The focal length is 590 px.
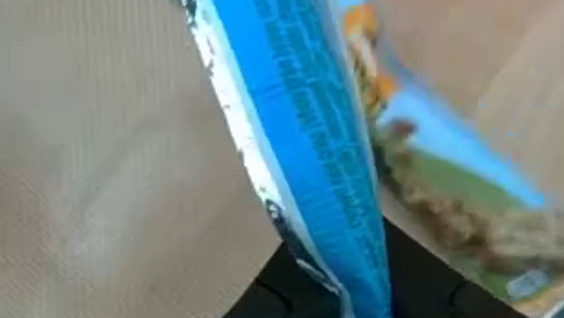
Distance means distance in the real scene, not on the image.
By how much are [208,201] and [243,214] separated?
1.2cm

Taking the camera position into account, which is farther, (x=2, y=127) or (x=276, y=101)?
(x=2, y=127)

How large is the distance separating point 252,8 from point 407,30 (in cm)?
15.0

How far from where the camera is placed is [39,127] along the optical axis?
0.191 m

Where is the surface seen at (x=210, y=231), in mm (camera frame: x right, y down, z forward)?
(-23, 23, 195)

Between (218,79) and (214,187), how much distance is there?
0.126 metres

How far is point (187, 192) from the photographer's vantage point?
0.195 metres

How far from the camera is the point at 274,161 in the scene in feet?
0.232

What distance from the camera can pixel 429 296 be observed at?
7.1cm

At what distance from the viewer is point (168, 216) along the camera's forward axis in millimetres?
193

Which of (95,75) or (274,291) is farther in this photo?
(95,75)

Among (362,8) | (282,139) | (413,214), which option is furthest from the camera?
(413,214)

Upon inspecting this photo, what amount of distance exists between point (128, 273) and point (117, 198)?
0.079ft

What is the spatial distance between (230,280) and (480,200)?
0.270 feet

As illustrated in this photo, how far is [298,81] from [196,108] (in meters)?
0.128

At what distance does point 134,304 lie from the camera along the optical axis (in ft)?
0.619

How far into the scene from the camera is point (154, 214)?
7.59 inches

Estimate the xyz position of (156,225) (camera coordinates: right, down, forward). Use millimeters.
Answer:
(-41, 21, 192)

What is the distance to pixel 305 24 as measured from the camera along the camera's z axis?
0.257ft

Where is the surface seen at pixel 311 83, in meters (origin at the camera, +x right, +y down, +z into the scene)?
(0.004, -0.010, 0.076)

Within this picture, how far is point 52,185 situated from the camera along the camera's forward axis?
189mm

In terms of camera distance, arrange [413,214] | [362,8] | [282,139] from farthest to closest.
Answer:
[413,214] > [362,8] > [282,139]
